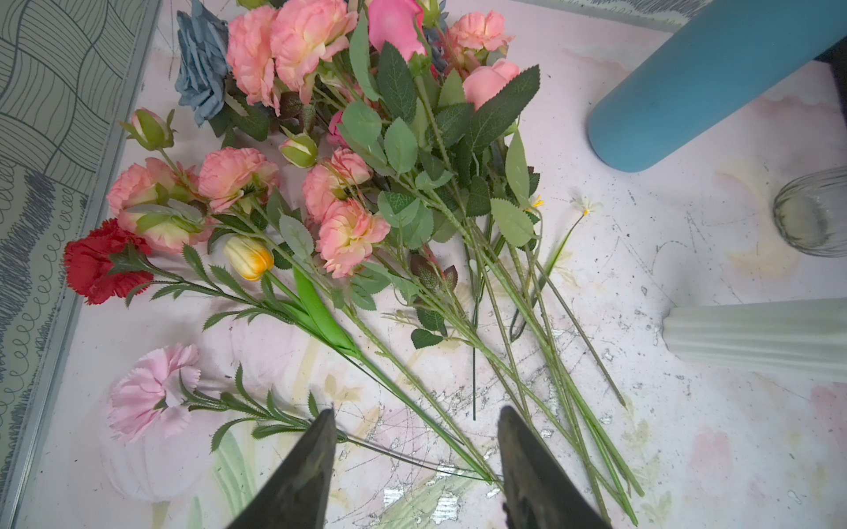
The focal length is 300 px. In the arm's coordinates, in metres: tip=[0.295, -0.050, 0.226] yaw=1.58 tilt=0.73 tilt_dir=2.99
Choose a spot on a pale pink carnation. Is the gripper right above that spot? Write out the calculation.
Pale pink carnation: at (146, 394)
Where the gripper would land: (388, 366)
Error right in the picture ~ -0.188 m
Error up in the picture ~ -0.013 m
Picture right, in the arm's axes = (cos(yaw), sin(yaw)) = (cos(1.58), sin(1.58)) = (-0.009, 1.000)
Picture up, in the arm's axes = (-sin(yaw), cos(yaw)) = (-1.000, -0.009)
Move = error right * picture right + error up * picture up = -0.188 * (-0.009, 1.000) + (-0.013) * (-1.000, -0.009) = (0.015, -0.188) m
New position = tip + move = (0.295, -0.050) + (0.015, -0.188) = (0.310, -0.238) m
Length of the move = sqrt(0.015**2 + (-0.188)**2) = 0.189 m
Lined up (within 0.02 m)? 0.189 >= 0.02, so no
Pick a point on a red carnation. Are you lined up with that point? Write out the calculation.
Red carnation: at (98, 262)
Where the gripper would land: (388, 366)
Error right in the picture ~ -0.237 m
Error up in the picture ~ 0.082 m
Picture right, in the arm's axes = (cos(yaw), sin(yaw)) = (cos(1.58), sin(1.58)) = (-0.009, 1.000)
Picture up, in the arm's axes = (-sin(yaw), cos(yaw)) = (-1.000, -0.009)
Move = error right * picture right + error up * picture up = -0.237 * (-0.009, 1.000) + 0.082 * (-1.000, -0.009) = (-0.080, -0.238) m
New position = tip + move = (0.295, -0.050) + (-0.080, -0.238) = (0.215, -0.288) m
Length of the move = sqrt((-0.080)**2 + (-0.238)**2) = 0.251 m
Lined up (within 0.02 m)? 0.251 >= 0.02, so no
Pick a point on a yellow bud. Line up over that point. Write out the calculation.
Yellow bud: at (248, 256)
Where the gripper would land: (388, 366)
Error right in the picture ~ -0.130 m
Error up in the picture ~ 0.093 m
Picture right, in the arm's axes = (cos(yaw), sin(yaw)) = (cos(1.58), sin(1.58)) = (-0.009, 1.000)
Picture up, in the arm's axes = (-sin(yaw), cos(yaw)) = (-1.000, -0.009)
Move = error right * picture right + error up * picture up = -0.130 * (-0.009, 1.000) + 0.093 * (-1.000, -0.009) = (-0.092, -0.131) m
New position = tip + move = (0.295, -0.050) + (-0.092, -0.131) = (0.203, -0.181) m
Length of the move = sqrt((-0.092)**2 + (-0.131)**2) = 0.160 m
Already lined up (within 0.02 m)? 0.160 >= 0.02, so no
